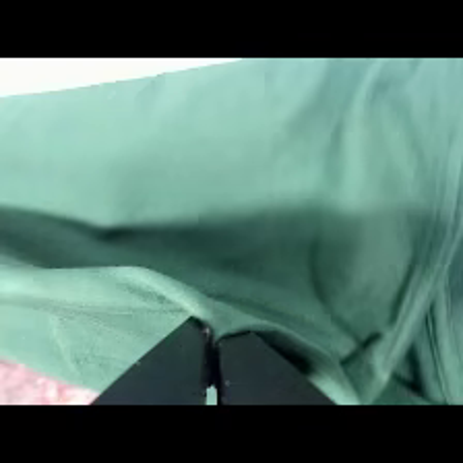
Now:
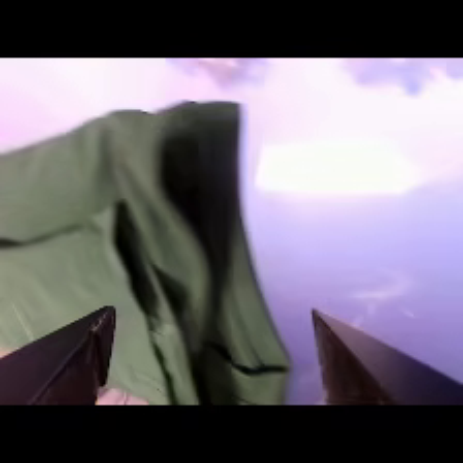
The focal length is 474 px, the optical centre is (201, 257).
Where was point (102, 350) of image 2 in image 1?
on the gripper
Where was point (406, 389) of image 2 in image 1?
on the gripper
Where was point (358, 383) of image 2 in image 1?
on the gripper
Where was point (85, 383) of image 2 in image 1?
on the gripper
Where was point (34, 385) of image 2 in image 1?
on the gripper
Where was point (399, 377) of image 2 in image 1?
on the gripper
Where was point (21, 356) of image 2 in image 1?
on the gripper
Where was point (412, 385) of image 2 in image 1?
on the gripper
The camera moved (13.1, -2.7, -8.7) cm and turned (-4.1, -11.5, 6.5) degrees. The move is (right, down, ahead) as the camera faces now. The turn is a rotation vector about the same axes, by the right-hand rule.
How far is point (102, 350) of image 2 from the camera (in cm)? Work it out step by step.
In image 1: it moves with the camera, so can't triangulate
Estimated depth ≈ 18.2 cm
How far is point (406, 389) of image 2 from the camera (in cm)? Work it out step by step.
In image 1: it moves with the camera, so can't triangulate
Estimated depth ≈ 12.5 cm
